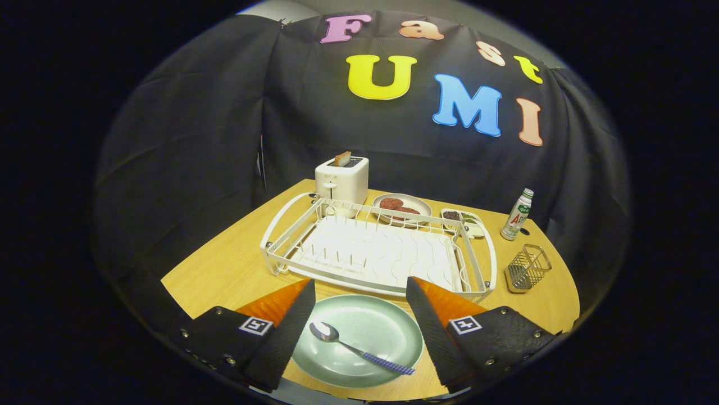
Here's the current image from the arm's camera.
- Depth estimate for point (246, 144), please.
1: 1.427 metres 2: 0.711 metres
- 2: 0.711 metres
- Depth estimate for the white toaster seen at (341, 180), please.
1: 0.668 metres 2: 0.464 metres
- 2: 0.464 metres
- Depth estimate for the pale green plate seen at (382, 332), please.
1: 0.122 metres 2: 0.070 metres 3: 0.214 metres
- 3: 0.214 metres
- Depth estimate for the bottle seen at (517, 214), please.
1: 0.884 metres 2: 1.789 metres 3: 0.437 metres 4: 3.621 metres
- 3: 0.437 metres
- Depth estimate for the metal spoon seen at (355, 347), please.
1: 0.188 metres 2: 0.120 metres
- 1: 0.188 metres
